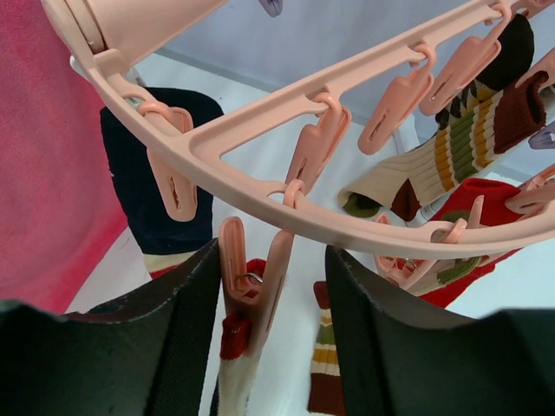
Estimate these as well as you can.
Prompt: What is the projected distance from the fingertips to the red sock at <496, 214> along the approach direction, in centimetres? Round it. Just the number.
Response: 6

Prompt: sideways move needed to align with the brown-tan striped sock at <326, 389>, in centimetres? Round it.
Response: right by 6

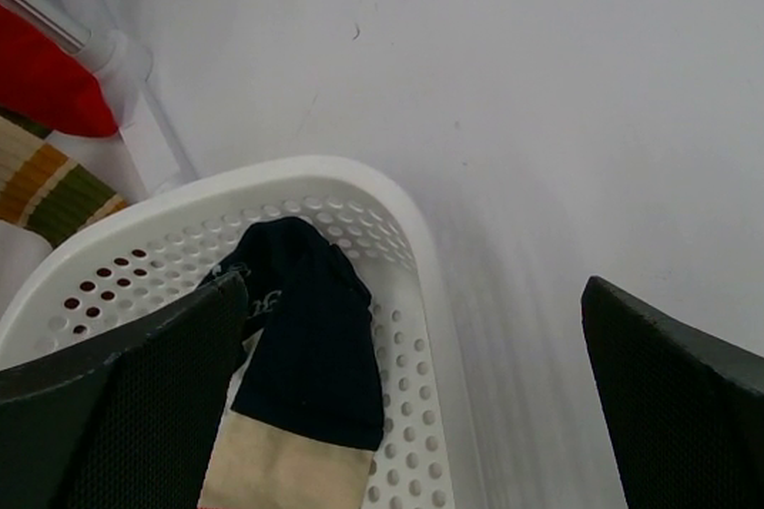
Prompt: What is the projected distance from the fingertips to the brown-tan striped sock along the approach direction, in centimetres? Round it. Just the number.
Response: 18

Prompt: sideways move needed to align with the brown-tan striped sock, in centimetres? Round it.
Response: left by 27

